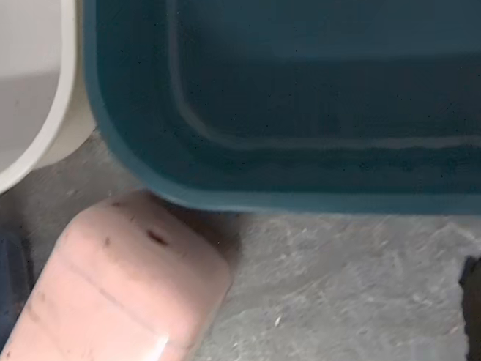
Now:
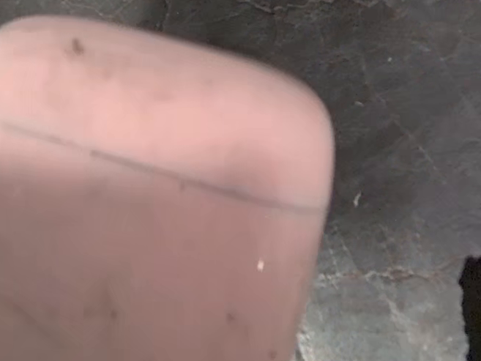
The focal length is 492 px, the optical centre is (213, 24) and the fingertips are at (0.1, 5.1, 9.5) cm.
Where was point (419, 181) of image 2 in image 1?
[317, 314]
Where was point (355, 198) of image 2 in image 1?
[276, 319]
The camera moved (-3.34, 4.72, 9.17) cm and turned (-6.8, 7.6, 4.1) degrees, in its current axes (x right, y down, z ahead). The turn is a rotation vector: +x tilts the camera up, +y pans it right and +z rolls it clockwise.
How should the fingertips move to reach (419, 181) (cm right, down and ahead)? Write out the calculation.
Same point in image 1: (317, 314)
Lens distortion: small
With the camera's turn undone = (317, 314) rotated by (6.8, -7.6, -4.1) degrees = (263, 230)
Shift in x = 263 - 419 = -156 px
Pixels from centre = 263 - 213 = 50 px
Depth = (focal length · move right - pixels from centre · move ahead) / shift = (492 · (-3.34) - 50 · 9.17) / (-156) = (-1643.28 - 458.5) / (-156) = -2101.78 / (-156) = 13.5 cm
Right of the camera ≈ 5.7 cm
Down from the camera ≈ 4.0 cm
From the fingertips = (right, down, depth) - fingertips = (5.7, 4.0, 13.5) - (0.1, 5.1, 9.5) = (5.6, -1.1, 4.0) cm
Between the fingers? no
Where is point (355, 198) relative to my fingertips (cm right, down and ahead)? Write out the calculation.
Same point in image 1: (276, 319)
Lens distortion: small
With the camera's turn undone = (276, 319) rotated by (6.8, -7.6, -4.1) degrees = (226, 240)
Shift in x = 226 - 355 = -129 px
Pixels from centre = 226 - 213 = 13 px
Depth = (focal length · move right - pixels from centre · move ahead) / shift = (492 · (-3.34) - 13 · 9.17) / (-129) = (-1643.28 - 119.21) / (-129) = -1762.49 / (-129) = 13.7 cm
Right of the camera ≈ 3.9 cm
Down from the camera ≈ 4.5 cm
From the fingertips = (right, down, depth) - fingertips = (3.9, 4.5, 13.7) - (0.1, 5.1, 9.5) = (3.8, -0.6, 4.2) cm
Between the fingers? no
